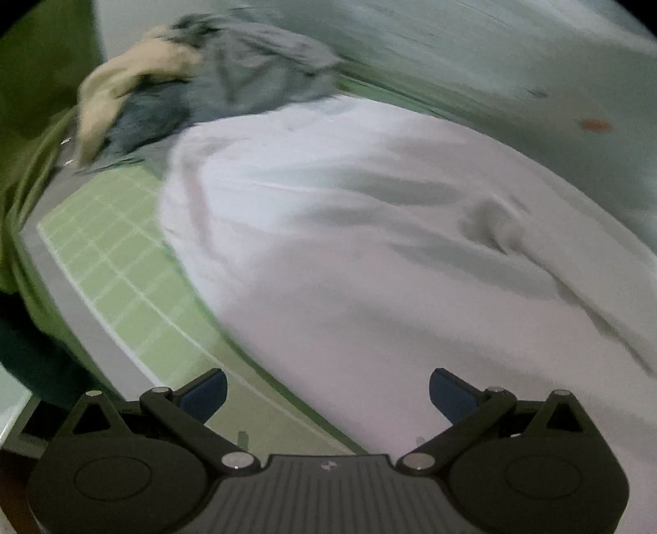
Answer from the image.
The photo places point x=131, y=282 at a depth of 9.1 inches.
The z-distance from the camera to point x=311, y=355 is 8.2 inches.
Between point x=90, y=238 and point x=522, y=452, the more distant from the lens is point x=90, y=238.
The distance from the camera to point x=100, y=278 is 9.2 inches.
